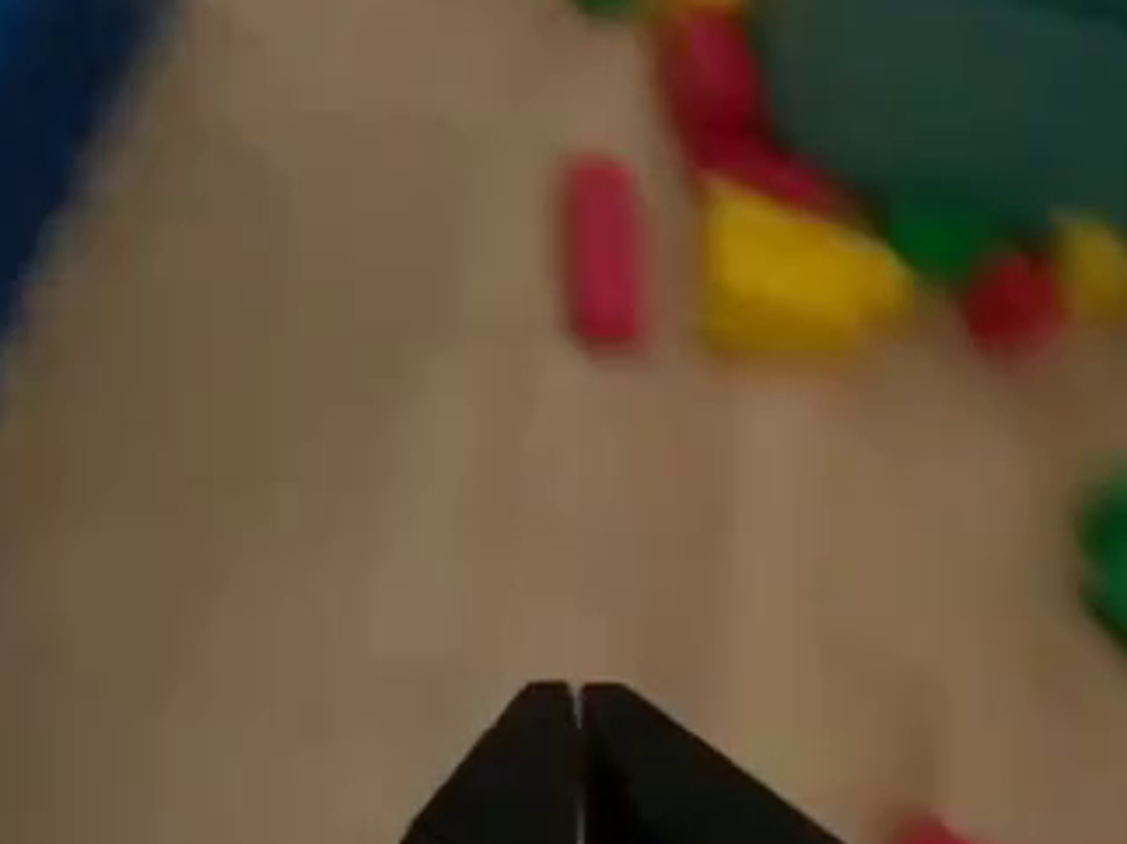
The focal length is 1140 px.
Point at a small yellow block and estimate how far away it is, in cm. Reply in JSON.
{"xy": [1100, 271], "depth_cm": 50.7}
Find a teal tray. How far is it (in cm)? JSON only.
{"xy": [1037, 50], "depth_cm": 43.9}
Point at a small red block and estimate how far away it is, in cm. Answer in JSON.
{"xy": [600, 239], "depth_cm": 47.6}
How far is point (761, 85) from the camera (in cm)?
51.7
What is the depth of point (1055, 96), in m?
0.46
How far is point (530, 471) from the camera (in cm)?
43.5
